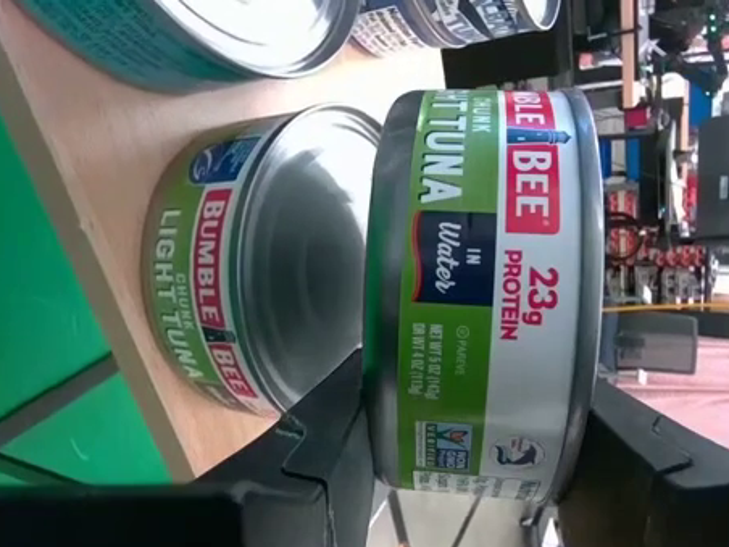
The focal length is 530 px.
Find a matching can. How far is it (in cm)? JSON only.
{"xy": [250, 257], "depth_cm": 10.8}
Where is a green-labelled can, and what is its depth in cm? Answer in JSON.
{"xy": [484, 291], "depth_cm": 7.5}
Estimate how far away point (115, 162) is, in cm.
11.4
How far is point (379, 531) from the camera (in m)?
2.196
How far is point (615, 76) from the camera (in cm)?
245.6
